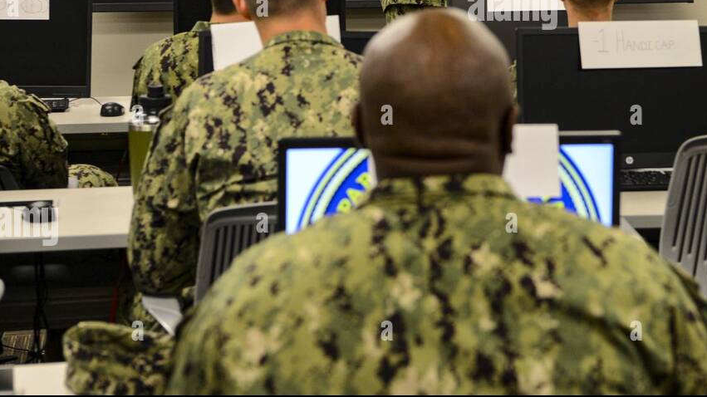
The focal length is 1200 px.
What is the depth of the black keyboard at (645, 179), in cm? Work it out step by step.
Edge pixels: (620, 180), (670, 180)
Real span ~ 12.2 cm
Span in pixels = 670 - 620 = 50 px
Depth = focal length * real span / span in pixels = 1200 * 12.2 / 50 = 292.8 cm
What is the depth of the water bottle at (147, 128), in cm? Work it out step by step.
Edge pixels: (168, 94), (130, 183)
Real span ~ 26.5 cm
Span in pixels = sqrt((168 - 130)**2 + (183 - 94)**2) = 97 px
Depth = focal length * real span / span in pixels = 1200 * 26.5 / 97 = 327.8 cm
